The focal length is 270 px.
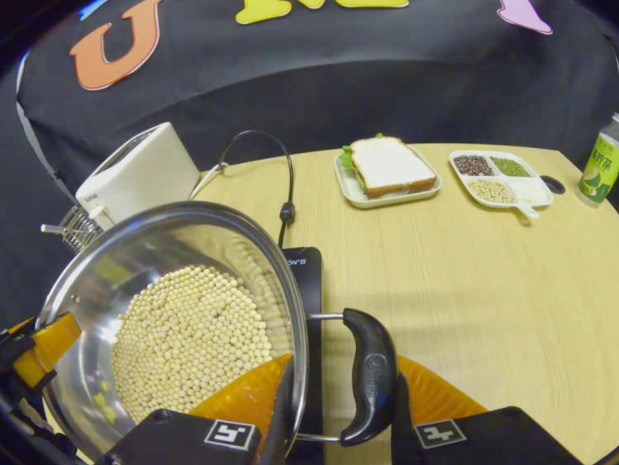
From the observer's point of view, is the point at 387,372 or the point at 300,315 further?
the point at 300,315

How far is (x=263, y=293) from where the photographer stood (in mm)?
188

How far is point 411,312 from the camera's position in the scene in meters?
0.25

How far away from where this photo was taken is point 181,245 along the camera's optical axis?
0.738 ft

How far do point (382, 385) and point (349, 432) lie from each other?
2.8 cm

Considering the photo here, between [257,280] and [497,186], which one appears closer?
[257,280]

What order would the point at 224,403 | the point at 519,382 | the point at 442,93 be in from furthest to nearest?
the point at 442,93 → the point at 519,382 → the point at 224,403

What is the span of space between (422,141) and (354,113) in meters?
0.18

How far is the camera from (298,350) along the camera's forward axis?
0.368 feet

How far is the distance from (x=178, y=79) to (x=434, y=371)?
0.73m

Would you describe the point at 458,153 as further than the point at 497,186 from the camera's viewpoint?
Yes

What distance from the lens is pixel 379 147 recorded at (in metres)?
0.41

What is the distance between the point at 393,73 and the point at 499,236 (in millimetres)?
435

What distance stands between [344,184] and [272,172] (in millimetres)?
164

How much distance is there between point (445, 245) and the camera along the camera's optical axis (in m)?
0.30

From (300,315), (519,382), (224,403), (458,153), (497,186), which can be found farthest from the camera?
(458,153)

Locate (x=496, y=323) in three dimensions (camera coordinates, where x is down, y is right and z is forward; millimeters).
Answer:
(104, 195, 213)

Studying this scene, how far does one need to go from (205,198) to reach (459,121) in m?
0.60

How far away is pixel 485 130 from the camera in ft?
1.73

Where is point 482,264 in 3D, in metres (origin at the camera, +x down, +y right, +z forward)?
(0.040, 0.206, 0.268)

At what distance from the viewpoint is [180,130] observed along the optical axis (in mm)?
554

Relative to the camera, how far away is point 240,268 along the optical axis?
209 mm

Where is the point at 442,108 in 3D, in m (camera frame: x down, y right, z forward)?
(-0.338, 0.300, 0.505)
